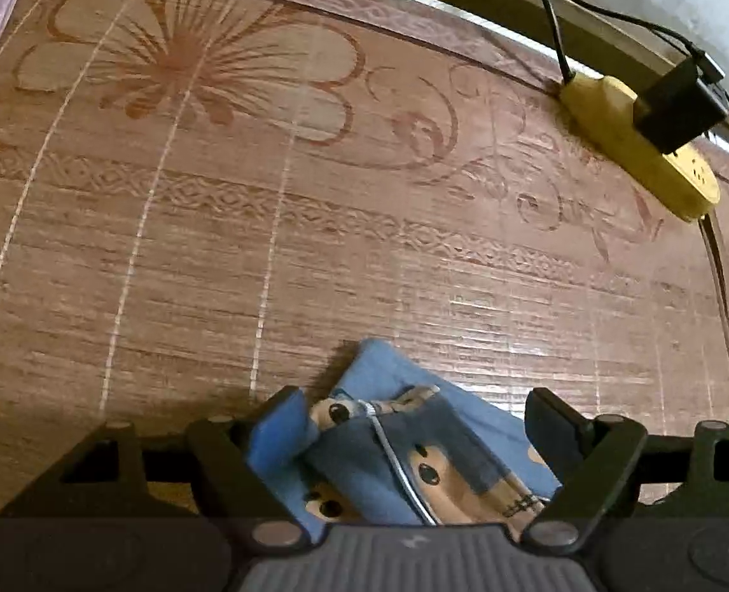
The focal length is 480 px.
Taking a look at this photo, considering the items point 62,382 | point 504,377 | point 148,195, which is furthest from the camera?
point 504,377

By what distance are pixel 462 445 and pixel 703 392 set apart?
21.4 cm

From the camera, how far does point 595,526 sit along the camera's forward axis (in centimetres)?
5.4

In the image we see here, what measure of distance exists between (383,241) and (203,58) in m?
0.13

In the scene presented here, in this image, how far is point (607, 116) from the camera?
0.28m

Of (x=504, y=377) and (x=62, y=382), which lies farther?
(x=504, y=377)

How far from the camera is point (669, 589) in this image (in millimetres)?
39

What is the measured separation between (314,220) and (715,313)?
1.009 ft

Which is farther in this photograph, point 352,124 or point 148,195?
point 352,124

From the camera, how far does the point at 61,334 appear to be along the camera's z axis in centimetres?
15.0

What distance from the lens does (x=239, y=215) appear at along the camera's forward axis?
0.19 meters

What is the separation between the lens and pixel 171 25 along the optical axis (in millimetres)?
207

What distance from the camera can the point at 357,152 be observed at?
22.2 cm

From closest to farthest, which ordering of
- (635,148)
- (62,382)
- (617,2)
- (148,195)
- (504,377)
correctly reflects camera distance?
1. (62,382)
2. (148,195)
3. (504,377)
4. (635,148)
5. (617,2)

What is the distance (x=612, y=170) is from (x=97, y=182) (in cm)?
31.7

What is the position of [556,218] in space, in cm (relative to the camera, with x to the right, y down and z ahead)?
(11.2, -4.5, 25.5)

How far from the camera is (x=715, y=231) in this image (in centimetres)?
31.8

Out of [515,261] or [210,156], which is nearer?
[210,156]

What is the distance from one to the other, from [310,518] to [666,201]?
33.0 centimetres

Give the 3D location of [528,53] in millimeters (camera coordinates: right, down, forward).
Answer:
(120, -184, 304)

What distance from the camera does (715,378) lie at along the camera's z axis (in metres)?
0.26

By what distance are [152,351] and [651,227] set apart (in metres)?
0.32

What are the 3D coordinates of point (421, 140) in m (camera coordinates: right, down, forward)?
(0.029, -0.082, 0.238)
